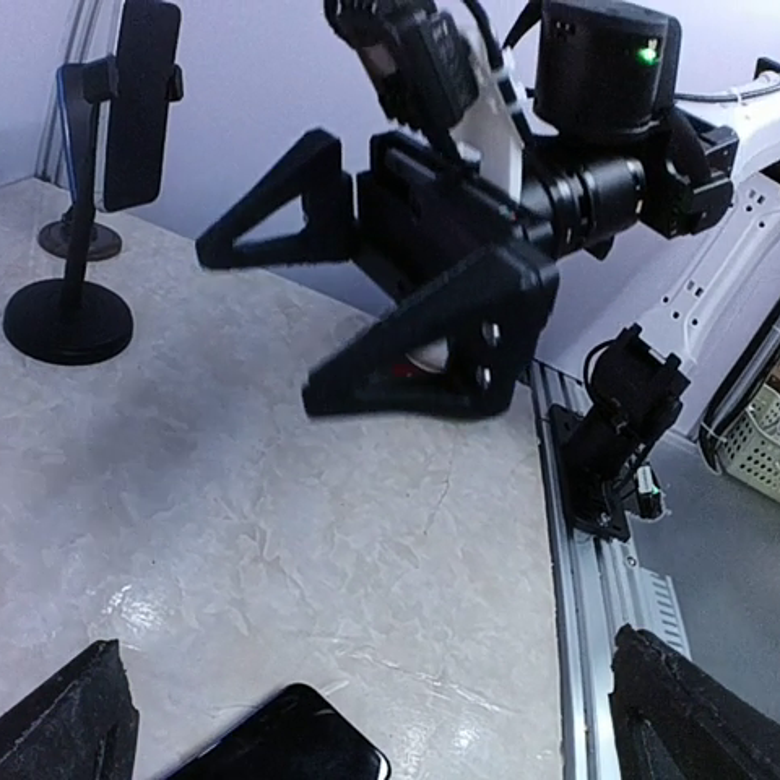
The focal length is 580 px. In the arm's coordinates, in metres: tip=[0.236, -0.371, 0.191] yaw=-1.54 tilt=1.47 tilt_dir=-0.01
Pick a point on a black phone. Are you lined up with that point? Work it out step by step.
Black phone: at (294, 738)
Going straight down, the gripper lands: below the picture
Error right in the picture ~ 0.028 m
Error up in the picture ~ 0.061 m
Picture right, in the arm's axes = (cos(yaw), sin(yaw)) = (cos(-1.54), sin(-1.54)) = (0.031, -1.000)
Picture up, in the arm's axes = (-sin(yaw), cos(yaw)) = (1.000, 0.031)
Move = error right * picture right + error up * picture up = 0.028 * (0.031, -1.000) + 0.061 * (1.000, 0.031) = (0.062, -0.026) m
New position = tip + move = (0.236, -0.371) + (0.062, -0.026) = (0.298, -0.397) m
Distance to move = sqrt(0.062**2 + (-0.026)**2) = 0.067 m
Lined up (within 0.02 m)? 0.067 >= 0.02, so no
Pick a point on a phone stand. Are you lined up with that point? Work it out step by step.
Phone stand: at (67, 320)
Going straight down, the gripper lands: below the picture
Error right in the picture ~ -0.194 m
Error up in the picture ~ 0.332 m
Picture right, in the arm's axes = (cos(yaw), sin(yaw)) = (cos(-1.54), sin(-1.54)) = (0.031, -1.000)
Picture up, in the arm's axes = (-sin(yaw), cos(yaw)) = (1.000, 0.031)
Move = error right * picture right + error up * picture up = -0.194 * (0.031, -1.000) + 0.332 * (1.000, 0.031) = (0.326, 0.204) m
New position = tip + move = (0.236, -0.371) + (0.326, 0.204) = (0.562, -0.167) m
Distance to move = sqrt(0.326**2 + 0.204**2) = 0.385 m
Lined up (within 0.02 m)? 0.385 >= 0.02, so no
